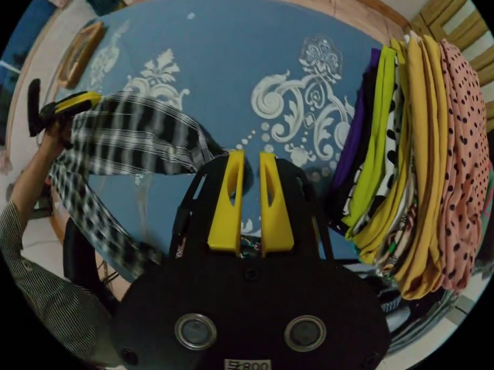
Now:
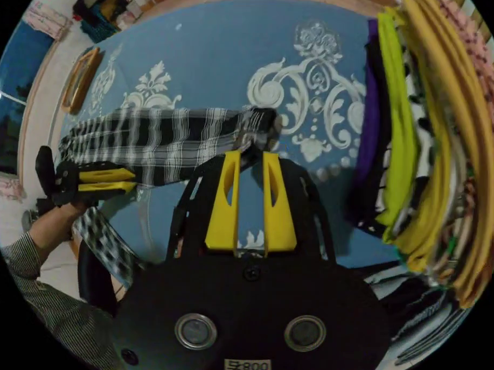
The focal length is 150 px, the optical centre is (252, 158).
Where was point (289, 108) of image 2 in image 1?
[286, 119]
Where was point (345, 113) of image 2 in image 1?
[332, 131]
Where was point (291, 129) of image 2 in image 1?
[284, 138]
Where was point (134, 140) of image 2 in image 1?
[136, 125]
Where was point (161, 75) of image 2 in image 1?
[170, 64]
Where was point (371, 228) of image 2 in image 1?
[338, 227]
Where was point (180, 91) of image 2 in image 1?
[188, 86]
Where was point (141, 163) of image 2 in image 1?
[142, 149]
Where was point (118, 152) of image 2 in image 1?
[117, 134]
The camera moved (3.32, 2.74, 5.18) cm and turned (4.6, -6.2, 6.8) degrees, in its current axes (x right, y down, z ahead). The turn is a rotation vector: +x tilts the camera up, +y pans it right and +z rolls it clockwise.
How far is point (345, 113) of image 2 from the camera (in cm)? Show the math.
In image 1: (332, 131)
Lens distortion: too large to triangulate
Depth ≈ 28.4 cm
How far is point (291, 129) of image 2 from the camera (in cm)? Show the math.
In image 1: (284, 138)
Lens distortion: small
Without the rotation = (284, 138) rotated by (-4.6, 6.2, -6.8) degrees = (299, 145)
Disparity in y = 145 - 129 = 16 px
Pixels from centre = 145 - 158 = -13 px
Depth = (focal length · move down - pixels from centre · move ahead) / disparity = (150 · 2.74 - (-13) · 5.18) / 16 = (411 - (-67.34)) / 16 = 478.34 / 16 = 29.9 cm
